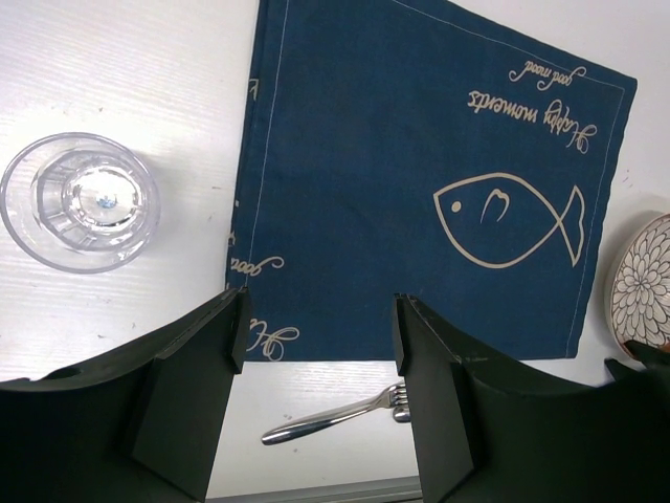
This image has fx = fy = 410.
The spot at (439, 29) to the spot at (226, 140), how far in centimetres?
23.6
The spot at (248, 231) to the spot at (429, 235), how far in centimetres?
19.0
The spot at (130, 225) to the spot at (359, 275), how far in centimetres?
21.1
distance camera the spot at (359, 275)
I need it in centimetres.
41.2
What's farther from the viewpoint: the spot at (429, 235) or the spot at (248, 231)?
spot at (429, 235)
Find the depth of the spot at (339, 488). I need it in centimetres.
45.3
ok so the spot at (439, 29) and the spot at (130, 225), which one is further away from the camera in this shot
spot at (439, 29)
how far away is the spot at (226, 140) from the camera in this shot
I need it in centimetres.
34.7
